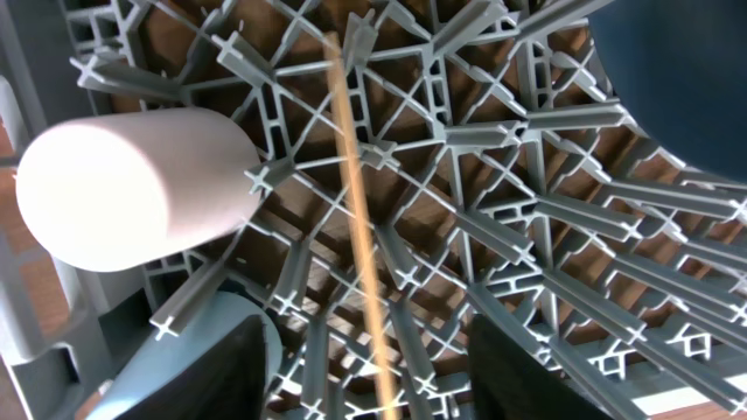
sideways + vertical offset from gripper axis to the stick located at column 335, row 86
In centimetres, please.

left: 2.1 centimetres; up: 4.4 centimetres

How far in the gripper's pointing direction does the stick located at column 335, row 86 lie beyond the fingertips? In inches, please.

6.1 inches

